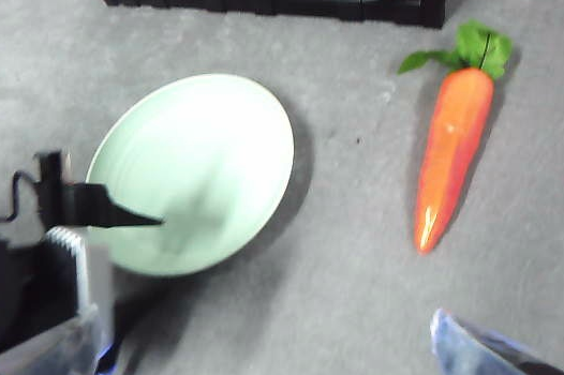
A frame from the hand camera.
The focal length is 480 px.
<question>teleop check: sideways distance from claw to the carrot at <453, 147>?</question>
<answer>5.2 in to the right</answer>
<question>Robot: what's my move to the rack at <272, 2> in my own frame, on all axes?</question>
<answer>0.1 in to the right, 4.3 in up, 16.5 in forward</answer>
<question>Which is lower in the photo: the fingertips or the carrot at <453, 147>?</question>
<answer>the fingertips</answer>
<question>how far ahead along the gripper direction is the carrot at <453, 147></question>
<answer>9.1 in</answer>
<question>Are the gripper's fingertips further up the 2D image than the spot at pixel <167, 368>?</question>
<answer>yes</answer>
